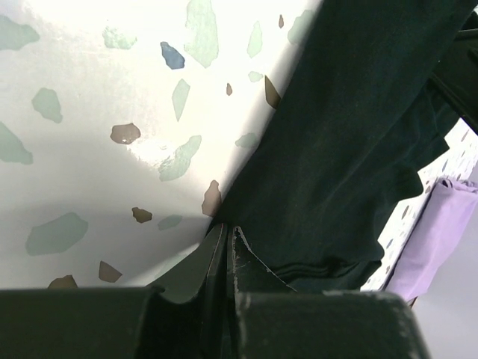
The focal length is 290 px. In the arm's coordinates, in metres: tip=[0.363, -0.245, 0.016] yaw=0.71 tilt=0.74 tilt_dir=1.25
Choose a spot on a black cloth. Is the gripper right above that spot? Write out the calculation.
Black cloth: at (352, 131)
Going straight down, the gripper lands at: (220, 223)
Gap right in the image: about 0.090 m
Gap up in the image: about 0.036 m
Image right, in the arm's axes = (cos(yaw), sin(yaw)) = (cos(0.71), sin(0.71)) = (0.758, 0.652)
Image up, in the arm's axes = (-sin(yaw), cos(yaw)) = (-0.652, 0.758)
Move = gap right * image right + gap up * image up = 0.090 * (0.758, 0.652) + 0.036 * (-0.652, 0.758) = (0.045, 0.086) m
Target = tip + move = (0.363, -0.245) + (0.045, 0.086) = (0.408, -0.159) m
Length of the move = sqrt(0.045^2 + 0.086^2) = 0.097 m
Lined up (within 0.02 m)? 0.097 >= 0.02, so no
